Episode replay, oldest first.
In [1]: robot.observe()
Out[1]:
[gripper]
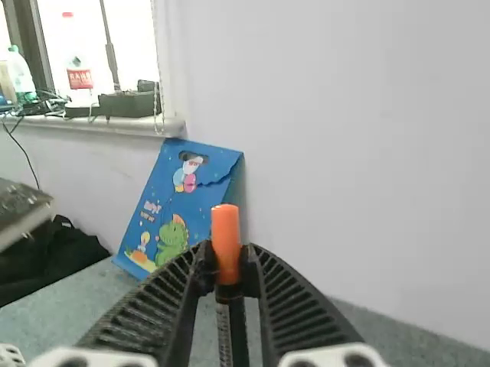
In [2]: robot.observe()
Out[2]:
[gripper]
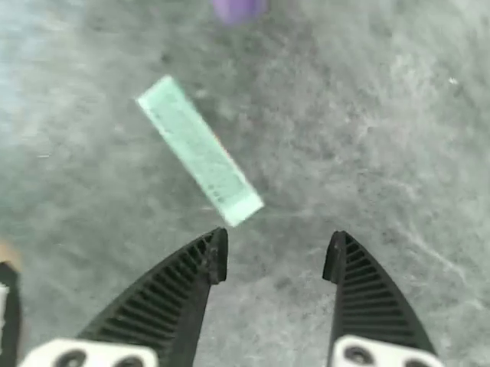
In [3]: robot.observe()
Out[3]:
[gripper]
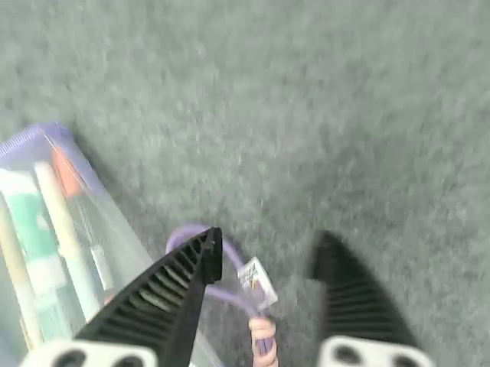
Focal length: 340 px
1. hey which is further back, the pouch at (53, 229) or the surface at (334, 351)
the pouch at (53, 229)
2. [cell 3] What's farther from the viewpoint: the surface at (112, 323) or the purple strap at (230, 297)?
the purple strap at (230, 297)
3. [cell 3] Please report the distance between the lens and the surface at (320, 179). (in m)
0.251m
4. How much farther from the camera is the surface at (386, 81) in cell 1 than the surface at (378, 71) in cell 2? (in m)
0.274m
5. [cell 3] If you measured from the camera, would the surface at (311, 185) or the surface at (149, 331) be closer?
the surface at (149, 331)
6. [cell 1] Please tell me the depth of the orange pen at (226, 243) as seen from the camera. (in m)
0.126m
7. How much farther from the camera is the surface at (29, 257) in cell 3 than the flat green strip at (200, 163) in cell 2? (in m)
0.095m
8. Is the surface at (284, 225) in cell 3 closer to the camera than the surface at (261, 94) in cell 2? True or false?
false
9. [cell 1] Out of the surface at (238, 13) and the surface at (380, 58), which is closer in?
the surface at (380, 58)
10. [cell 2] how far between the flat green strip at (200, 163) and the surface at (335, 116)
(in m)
0.058m
